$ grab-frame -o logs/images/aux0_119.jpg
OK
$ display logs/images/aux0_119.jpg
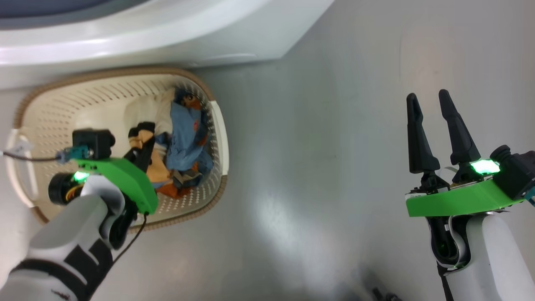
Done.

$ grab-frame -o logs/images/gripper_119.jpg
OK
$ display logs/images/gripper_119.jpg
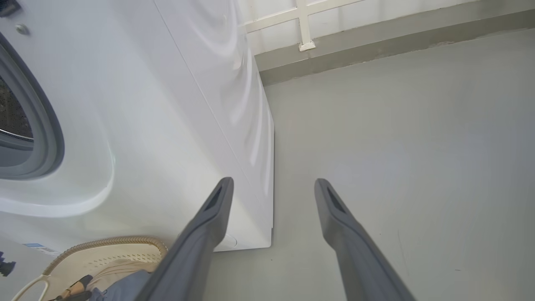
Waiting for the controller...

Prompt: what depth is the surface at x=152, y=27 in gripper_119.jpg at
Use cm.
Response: Around 15.6 centimetres

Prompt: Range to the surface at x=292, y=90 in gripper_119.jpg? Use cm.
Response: Around 80.7 centimetres

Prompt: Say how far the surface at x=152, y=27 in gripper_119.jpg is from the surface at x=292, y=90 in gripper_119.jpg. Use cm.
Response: Around 69.0 centimetres

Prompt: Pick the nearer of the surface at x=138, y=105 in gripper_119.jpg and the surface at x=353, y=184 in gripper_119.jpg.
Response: The surface at x=138, y=105 in gripper_119.jpg

